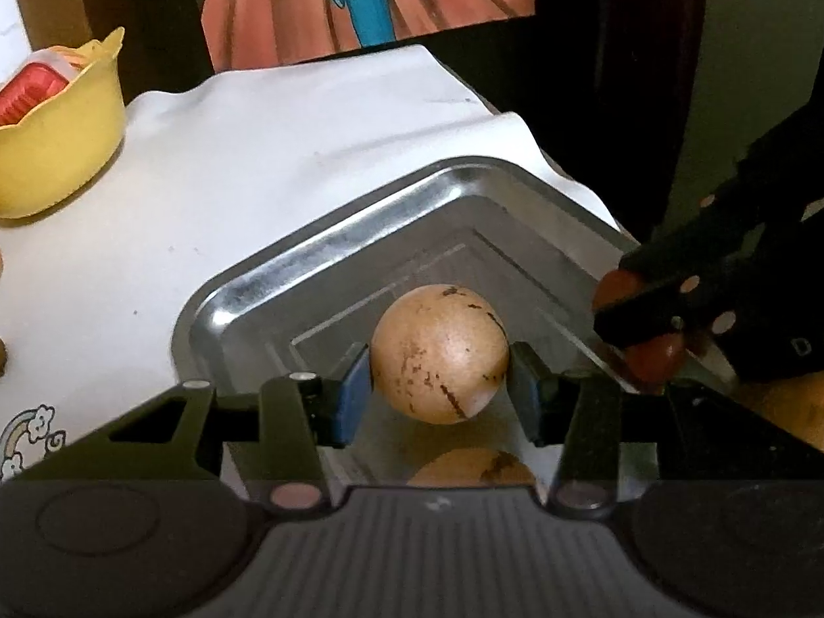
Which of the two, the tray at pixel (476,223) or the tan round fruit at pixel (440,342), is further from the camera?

the tray

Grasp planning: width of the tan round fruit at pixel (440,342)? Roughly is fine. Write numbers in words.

forty-two millimetres

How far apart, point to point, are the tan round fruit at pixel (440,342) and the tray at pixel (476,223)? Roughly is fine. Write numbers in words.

one hundred twenty-four millimetres

